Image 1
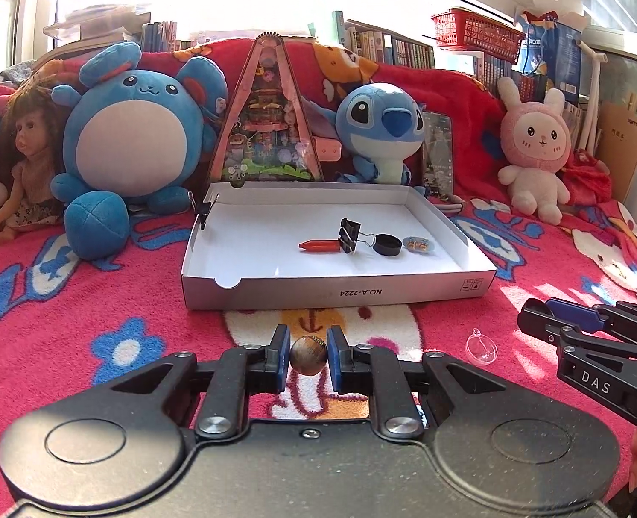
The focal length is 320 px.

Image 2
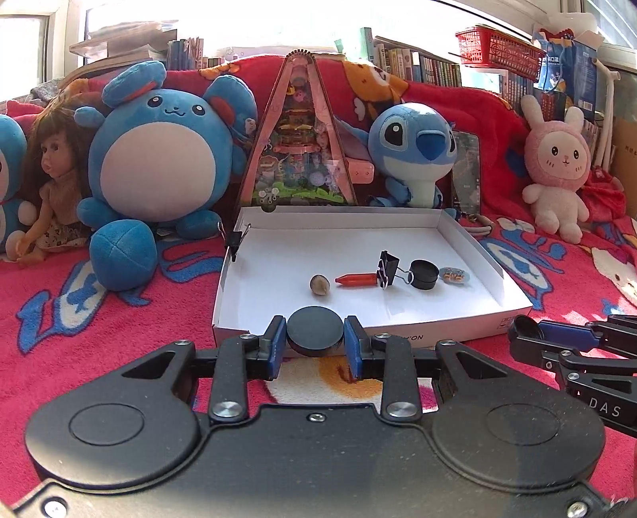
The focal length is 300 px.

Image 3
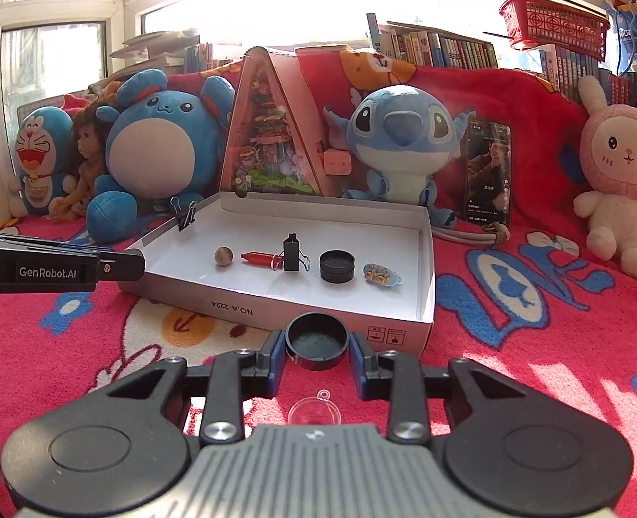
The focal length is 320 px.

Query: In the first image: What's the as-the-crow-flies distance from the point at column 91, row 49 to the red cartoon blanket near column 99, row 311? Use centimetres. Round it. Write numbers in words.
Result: Forty-two centimetres
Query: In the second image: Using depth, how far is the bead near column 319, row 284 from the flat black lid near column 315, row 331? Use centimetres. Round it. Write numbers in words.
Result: Thirteen centimetres
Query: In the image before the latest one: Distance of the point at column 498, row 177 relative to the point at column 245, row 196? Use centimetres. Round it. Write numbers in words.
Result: Fifty centimetres
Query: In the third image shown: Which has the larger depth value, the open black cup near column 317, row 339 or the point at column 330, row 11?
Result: The point at column 330, row 11
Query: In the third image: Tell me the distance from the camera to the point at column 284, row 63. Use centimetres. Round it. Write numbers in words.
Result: Thirty-nine centimetres
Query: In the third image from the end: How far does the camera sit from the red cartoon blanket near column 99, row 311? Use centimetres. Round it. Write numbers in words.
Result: Twenty-three centimetres
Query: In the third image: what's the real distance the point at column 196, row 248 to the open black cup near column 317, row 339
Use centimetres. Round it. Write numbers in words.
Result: Twenty-seven centimetres
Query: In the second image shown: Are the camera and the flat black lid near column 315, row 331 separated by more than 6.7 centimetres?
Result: Yes
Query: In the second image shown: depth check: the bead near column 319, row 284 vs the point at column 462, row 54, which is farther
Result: The point at column 462, row 54
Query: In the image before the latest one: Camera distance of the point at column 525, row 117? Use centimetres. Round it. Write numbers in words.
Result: Fifty centimetres
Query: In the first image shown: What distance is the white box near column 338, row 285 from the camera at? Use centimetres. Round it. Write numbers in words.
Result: Twenty-six centimetres
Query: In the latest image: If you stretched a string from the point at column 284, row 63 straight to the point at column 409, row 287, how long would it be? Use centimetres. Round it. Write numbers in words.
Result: Thirty-four centimetres
